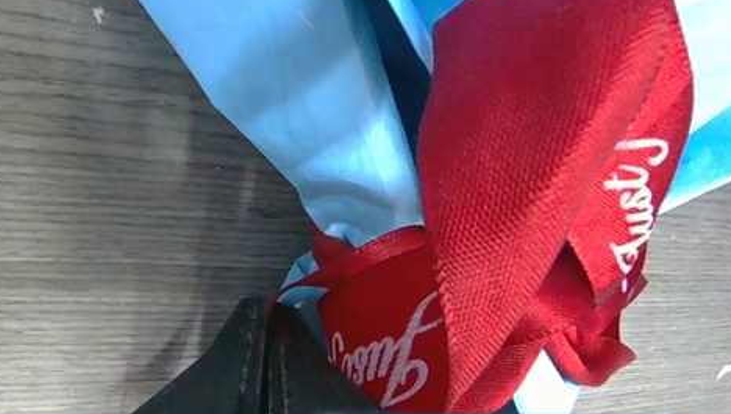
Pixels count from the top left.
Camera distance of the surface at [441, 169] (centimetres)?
About 8.2 centimetres.
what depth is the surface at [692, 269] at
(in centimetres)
About 28.0 centimetres.
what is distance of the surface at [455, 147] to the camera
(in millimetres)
Approximately 83 millimetres.
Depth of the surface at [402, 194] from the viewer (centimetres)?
The camera is 10.8 centimetres from the surface at [402, 194].
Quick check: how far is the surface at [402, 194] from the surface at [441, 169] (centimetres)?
Estimated: 2.6 centimetres.
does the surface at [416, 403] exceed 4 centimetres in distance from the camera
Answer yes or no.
Yes.
